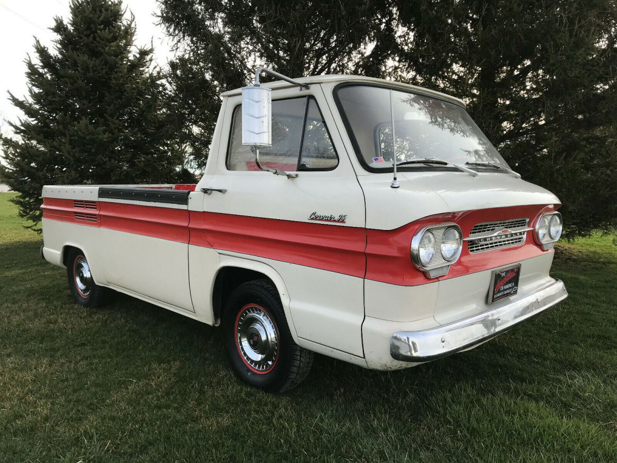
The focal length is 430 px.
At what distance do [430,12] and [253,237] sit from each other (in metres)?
5.30

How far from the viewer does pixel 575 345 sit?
390 cm

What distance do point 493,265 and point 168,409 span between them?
2.30 meters

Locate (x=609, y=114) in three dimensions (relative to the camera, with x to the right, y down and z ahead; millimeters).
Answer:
(4415, -1708, 6332)

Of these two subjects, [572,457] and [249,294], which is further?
[249,294]

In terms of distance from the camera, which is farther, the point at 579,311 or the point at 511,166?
the point at 511,166

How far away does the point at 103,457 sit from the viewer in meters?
2.45

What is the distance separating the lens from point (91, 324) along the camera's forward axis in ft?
15.0

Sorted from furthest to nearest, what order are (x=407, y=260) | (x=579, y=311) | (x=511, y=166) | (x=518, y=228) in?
1. (x=511, y=166)
2. (x=579, y=311)
3. (x=518, y=228)
4. (x=407, y=260)

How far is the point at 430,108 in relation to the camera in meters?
3.33

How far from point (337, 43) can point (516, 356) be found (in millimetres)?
6417

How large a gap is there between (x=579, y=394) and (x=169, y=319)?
3.82 meters

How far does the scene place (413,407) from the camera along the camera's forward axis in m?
2.87

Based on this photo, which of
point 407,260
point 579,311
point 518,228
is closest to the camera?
point 407,260

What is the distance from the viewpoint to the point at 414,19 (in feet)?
23.7

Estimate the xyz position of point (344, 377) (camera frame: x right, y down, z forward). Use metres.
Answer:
(0.28, 1.11, 3.29)

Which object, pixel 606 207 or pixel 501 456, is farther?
pixel 606 207

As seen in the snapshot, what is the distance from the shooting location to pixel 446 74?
22.2 ft

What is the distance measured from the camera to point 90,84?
423 inches

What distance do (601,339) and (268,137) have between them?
3.79 m

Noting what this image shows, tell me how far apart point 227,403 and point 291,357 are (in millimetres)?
577

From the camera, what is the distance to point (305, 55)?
7.95 meters

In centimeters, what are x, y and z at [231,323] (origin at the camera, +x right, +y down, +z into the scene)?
(-58, 70, 327)
